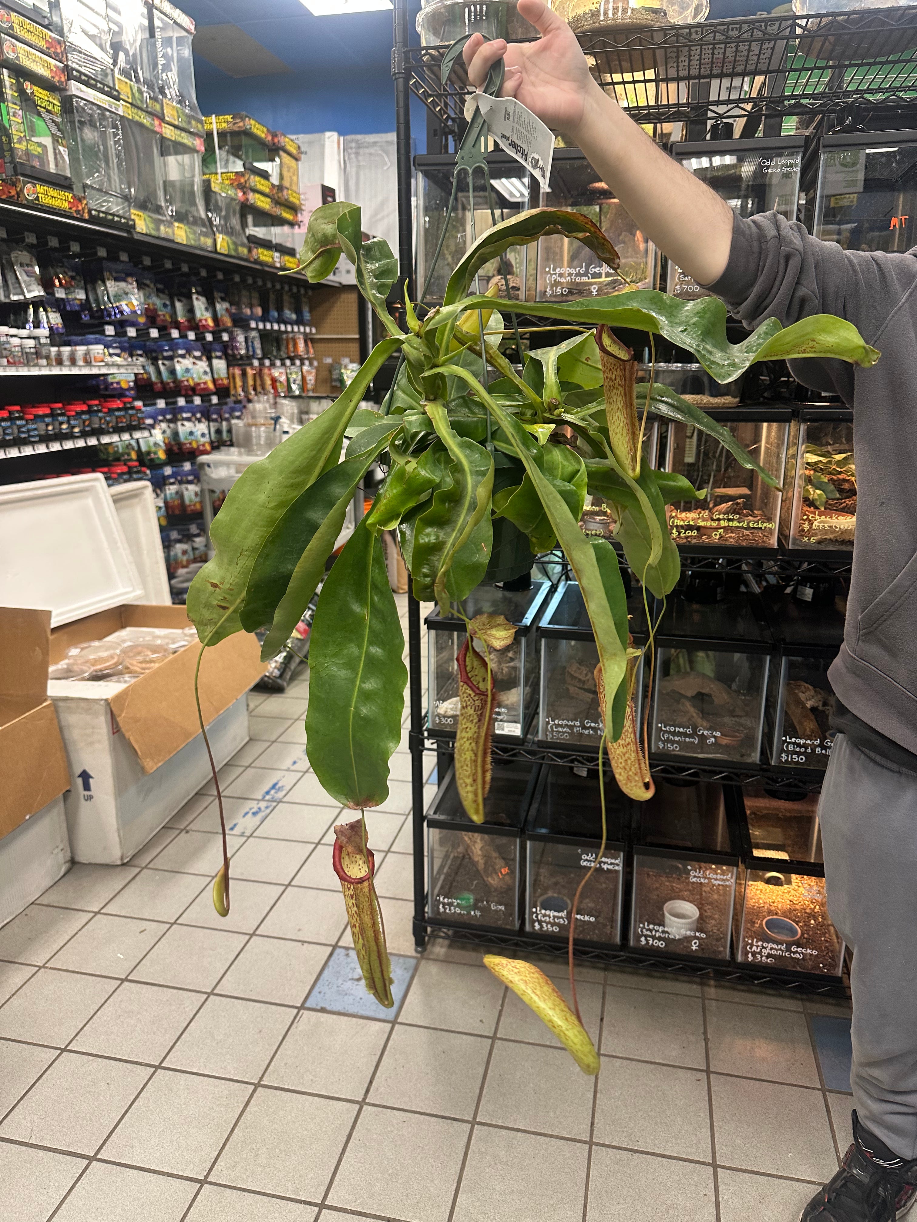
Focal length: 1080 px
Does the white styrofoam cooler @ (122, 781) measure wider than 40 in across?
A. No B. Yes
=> A.
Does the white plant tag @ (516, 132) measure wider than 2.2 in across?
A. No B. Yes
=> A.
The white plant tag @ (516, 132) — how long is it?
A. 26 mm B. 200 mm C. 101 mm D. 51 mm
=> C.
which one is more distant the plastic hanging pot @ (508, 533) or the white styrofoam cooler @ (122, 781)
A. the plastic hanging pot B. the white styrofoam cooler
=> B.
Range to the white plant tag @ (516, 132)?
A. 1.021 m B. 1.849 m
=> A.
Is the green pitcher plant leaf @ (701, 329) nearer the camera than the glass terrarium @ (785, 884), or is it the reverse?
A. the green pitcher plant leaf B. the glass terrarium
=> A.
